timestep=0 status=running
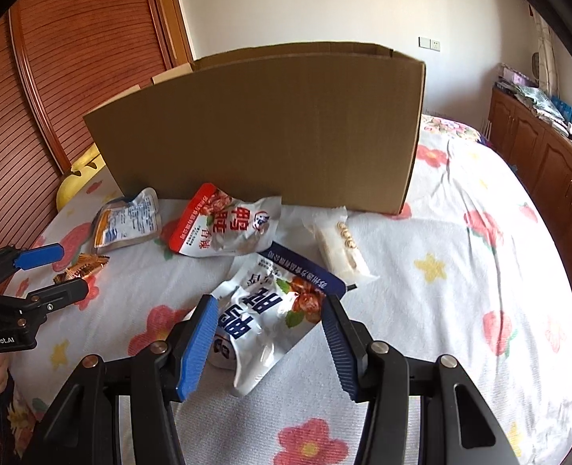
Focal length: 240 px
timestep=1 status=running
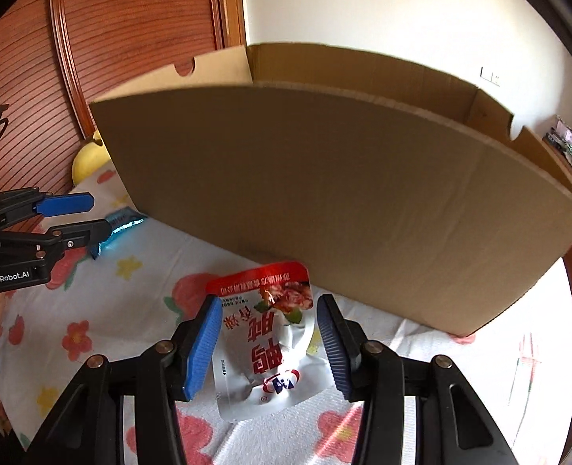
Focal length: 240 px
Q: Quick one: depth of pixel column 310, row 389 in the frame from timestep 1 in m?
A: about 0.09 m
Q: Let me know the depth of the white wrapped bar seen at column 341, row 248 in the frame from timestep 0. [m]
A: about 0.15 m
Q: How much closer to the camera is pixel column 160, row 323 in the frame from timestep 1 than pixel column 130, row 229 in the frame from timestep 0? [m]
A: 0.06 m
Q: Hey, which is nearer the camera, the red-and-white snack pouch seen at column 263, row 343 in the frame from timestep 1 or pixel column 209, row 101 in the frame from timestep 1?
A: pixel column 209, row 101 in the frame from timestep 1
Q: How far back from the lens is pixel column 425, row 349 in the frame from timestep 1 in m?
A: about 0.12 m
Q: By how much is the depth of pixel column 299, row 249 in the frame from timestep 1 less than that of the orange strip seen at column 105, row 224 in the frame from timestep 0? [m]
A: 0.07 m
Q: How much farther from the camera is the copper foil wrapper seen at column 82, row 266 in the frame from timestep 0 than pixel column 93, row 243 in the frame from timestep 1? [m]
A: 0.03 m
